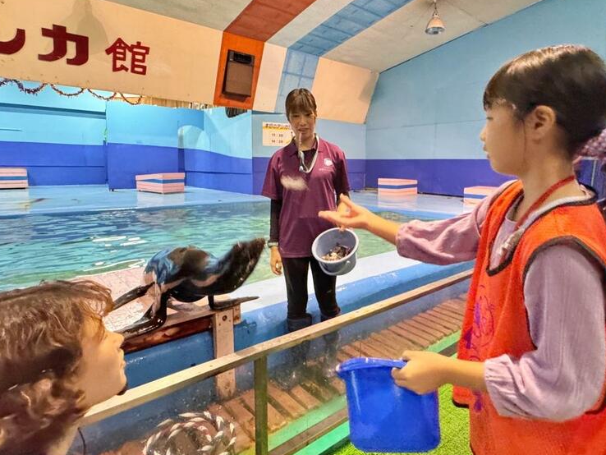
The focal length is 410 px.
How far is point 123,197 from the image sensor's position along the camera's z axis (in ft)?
36.7

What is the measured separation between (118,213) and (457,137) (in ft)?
30.0

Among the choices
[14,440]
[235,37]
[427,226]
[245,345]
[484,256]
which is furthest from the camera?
[235,37]

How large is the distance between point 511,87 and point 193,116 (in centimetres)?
1523

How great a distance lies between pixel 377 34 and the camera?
9954mm

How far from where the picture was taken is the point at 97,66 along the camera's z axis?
595cm

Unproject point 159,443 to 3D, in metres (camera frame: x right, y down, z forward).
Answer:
(-0.66, 1.00, 1.78)

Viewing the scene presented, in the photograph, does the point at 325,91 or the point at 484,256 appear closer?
the point at 484,256

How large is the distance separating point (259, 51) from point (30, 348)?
836cm

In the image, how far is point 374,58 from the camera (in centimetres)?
1147

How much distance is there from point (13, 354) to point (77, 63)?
645 centimetres

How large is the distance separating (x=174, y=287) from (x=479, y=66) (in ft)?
37.1

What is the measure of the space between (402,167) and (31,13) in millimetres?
10610

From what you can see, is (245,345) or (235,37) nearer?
(245,345)

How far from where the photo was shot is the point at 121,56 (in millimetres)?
6154

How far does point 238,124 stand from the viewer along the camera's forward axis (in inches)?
455

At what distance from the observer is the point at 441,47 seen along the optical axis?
11.7 m

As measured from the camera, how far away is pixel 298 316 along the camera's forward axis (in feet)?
8.76

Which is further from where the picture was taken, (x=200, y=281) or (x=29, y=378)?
(x=200, y=281)

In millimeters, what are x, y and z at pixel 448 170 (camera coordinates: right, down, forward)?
(4188, -1625, 12155)

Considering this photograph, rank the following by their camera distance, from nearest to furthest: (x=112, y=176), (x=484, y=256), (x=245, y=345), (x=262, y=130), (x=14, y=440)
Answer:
(x=14, y=440) < (x=484, y=256) < (x=245, y=345) < (x=262, y=130) < (x=112, y=176)

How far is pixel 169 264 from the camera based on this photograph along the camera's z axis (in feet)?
6.49

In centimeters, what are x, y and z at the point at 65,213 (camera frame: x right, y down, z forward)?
(-459, -27, 759)
